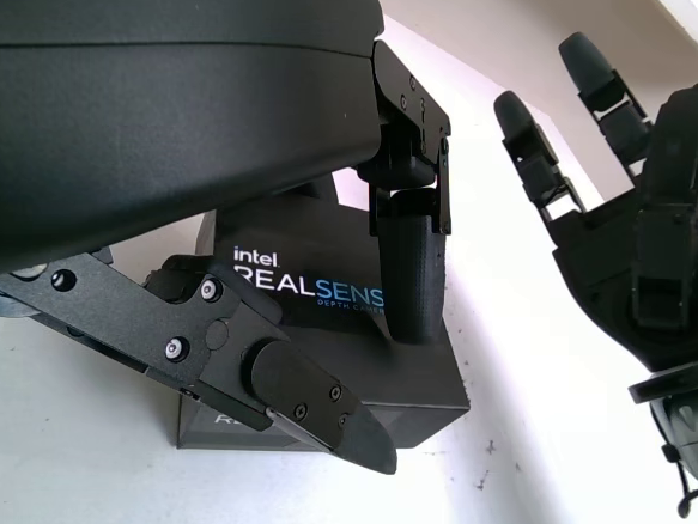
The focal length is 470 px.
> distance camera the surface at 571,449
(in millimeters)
About 318 millimeters from the camera.
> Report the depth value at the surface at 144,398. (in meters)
It's roughly 0.185 meters from the lens.
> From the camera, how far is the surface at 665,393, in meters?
It's about 0.217 meters away.
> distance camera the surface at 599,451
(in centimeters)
The camera is 33.4 centimeters from the surface at 599,451.
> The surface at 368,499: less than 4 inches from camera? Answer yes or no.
No
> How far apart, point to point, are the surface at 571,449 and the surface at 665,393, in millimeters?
About 120 millimeters apart.
